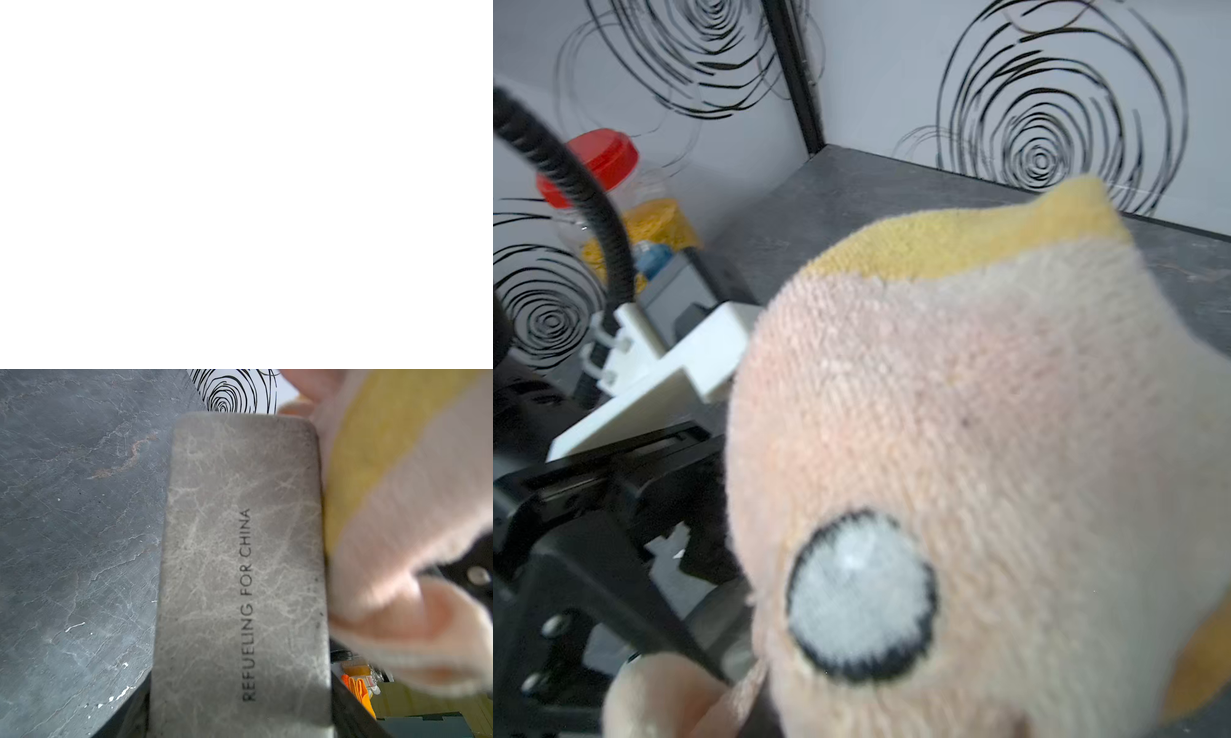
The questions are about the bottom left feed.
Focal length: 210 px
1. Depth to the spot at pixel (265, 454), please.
8.8 centimetres
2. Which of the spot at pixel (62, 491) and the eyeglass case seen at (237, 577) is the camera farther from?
The spot at pixel (62, 491)
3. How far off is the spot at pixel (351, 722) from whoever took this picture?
7.0 centimetres
